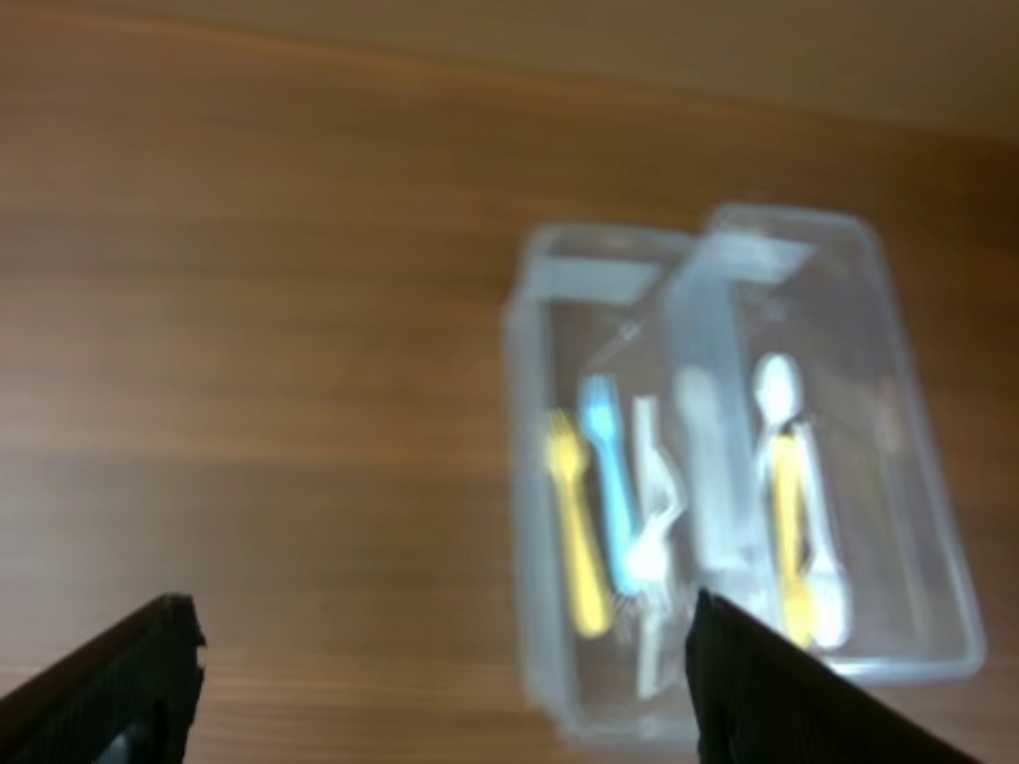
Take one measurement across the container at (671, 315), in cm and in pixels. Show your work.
Actual span: about 27.8 cm
Edges: (512, 499), (932, 450)
Apparent span = sqrt((932 - 512)^2 + (499 - 450)^2) = 423 px
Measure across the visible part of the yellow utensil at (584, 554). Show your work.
Actual span: about 15.8 cm
Edges: (563, 413), (596, 636)
Apparent span = sqrt((596 - 563)^2 + (636 - 413)^2) = 225 px
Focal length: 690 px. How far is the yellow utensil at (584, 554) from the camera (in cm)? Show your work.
Depth = focal length * actual span / apparent span = 690 * 15.8 / 225 = 48.5 cm
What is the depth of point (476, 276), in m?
0.554
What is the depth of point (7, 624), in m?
0.411
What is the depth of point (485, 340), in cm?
53.4
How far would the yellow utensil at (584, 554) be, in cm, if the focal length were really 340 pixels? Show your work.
Depth = focal length * actual span / apparent span = 340 * 15.8 / 225 = 23.9 cm
